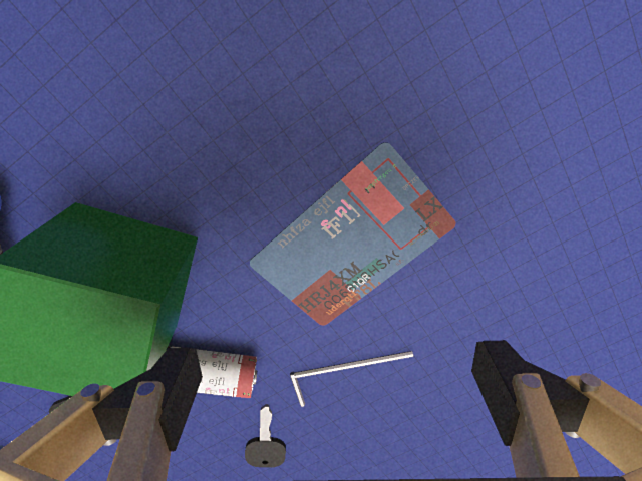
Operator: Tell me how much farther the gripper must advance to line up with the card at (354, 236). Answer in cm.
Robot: About 7.2 cm
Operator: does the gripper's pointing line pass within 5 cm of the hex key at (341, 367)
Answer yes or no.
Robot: No
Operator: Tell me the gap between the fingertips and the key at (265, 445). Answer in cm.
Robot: About 15.6 cm
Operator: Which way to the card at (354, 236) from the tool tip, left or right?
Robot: Right
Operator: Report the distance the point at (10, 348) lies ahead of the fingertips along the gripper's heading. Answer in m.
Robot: About 0.014 m
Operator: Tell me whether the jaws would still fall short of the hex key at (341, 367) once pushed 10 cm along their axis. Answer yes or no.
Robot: No
